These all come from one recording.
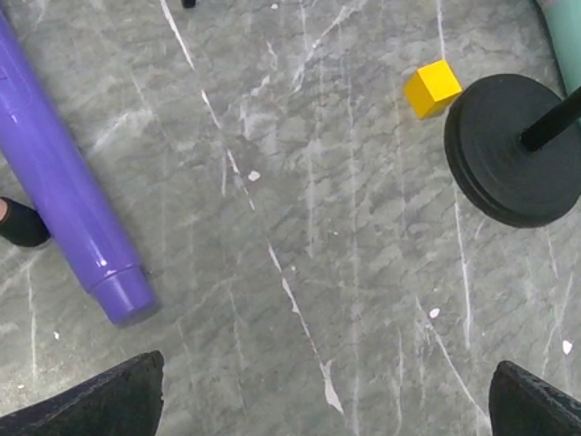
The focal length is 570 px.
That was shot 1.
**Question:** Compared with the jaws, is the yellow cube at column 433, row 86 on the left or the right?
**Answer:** right

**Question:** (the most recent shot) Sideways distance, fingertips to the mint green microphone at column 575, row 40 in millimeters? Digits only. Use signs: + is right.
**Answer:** 173

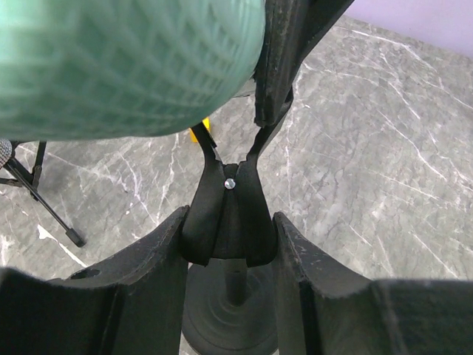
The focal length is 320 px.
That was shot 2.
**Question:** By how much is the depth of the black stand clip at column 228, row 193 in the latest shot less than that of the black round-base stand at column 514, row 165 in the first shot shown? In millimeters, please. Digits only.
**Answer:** 274

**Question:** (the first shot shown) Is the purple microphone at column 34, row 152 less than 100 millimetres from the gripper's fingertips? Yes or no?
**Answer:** no

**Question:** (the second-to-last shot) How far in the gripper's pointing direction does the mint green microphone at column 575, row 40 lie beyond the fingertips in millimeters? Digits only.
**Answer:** 341

